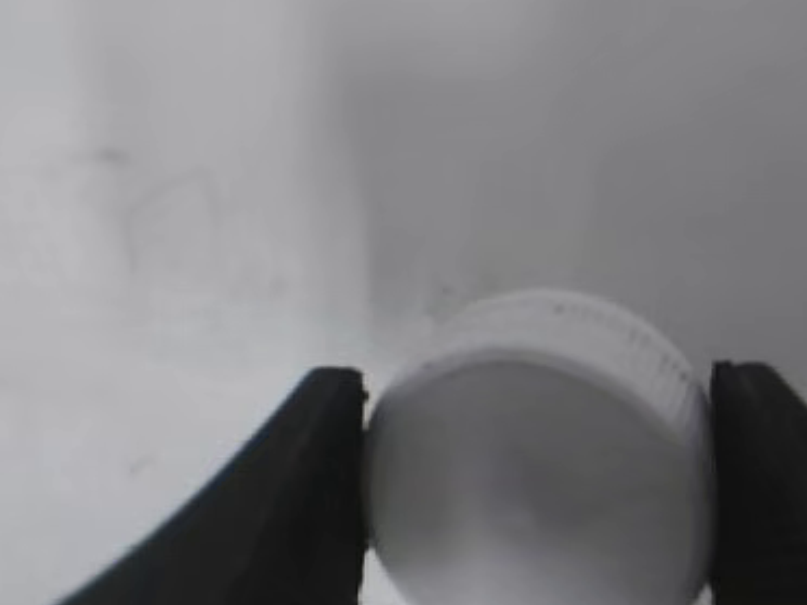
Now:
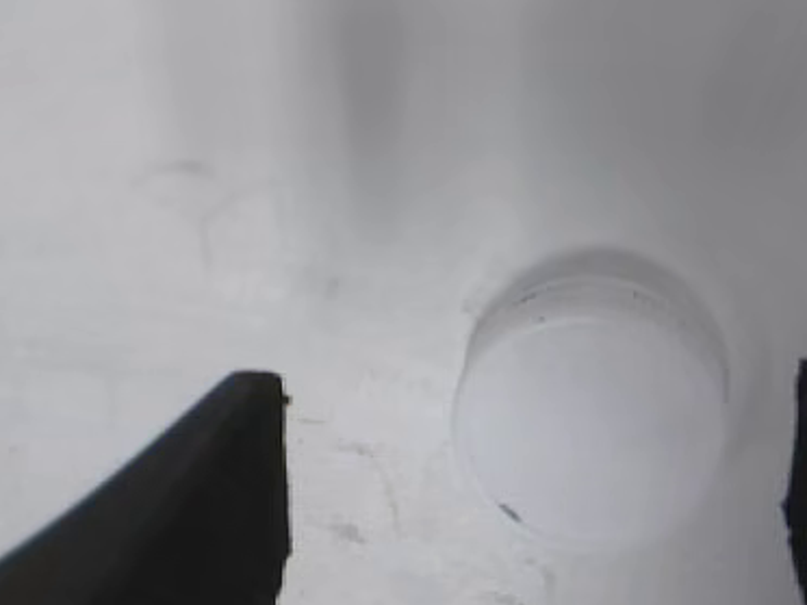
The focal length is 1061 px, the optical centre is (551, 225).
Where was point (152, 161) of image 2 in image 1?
[64, 144]
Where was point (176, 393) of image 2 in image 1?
[100, 412]
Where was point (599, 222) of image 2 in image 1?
[575, 205]
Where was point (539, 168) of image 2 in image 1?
[504, 143]
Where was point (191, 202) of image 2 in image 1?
[110, 191]
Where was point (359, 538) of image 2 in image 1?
hidden
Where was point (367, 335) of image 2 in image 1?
[314, 340]
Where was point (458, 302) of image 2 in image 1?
[417, 301]
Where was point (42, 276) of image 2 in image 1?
out of view
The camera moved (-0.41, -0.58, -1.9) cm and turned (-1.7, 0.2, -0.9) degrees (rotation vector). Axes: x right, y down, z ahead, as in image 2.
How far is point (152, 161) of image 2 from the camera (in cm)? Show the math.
Match in image 1: (64, 144)
Lens distortion: small
With the camera's turn undone = (64, 144) rotated by (1.7, -0.2, 0.9) degrees = (60, 104)
Shift in x = 60 - 152 = -92 px
Pixels from centre = 60 - 551 = -491 px
Depth = (focal length · move right - pixels from centre · move ahead) / shift = (1061 · (-0.41) - (-491) · (-1.9)) / (-92) = (-435.01 - 932.9) / (-92) = -1367.91 / (-92) = 14.9 cm
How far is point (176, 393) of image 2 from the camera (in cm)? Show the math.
Match in image 1: (100, 412)
Lens distortion: small
With the camera's turn undone = (100, 412) rotated by (1.7, -0.2, 0.9) degrees = (95, 373)
Shift in x = 95 - 176 = -81 px
Pixels from centre = 95 - 551 = -456 px
Depth = (focal length · move right - pixels from centre · move ahead) / shift = (1061 · (-0.41) - (-456) · (-1.9)) / (-81) = (-435.01 - 866.4) / (-81) = -1301.41 / (-81) = 16.1 cm
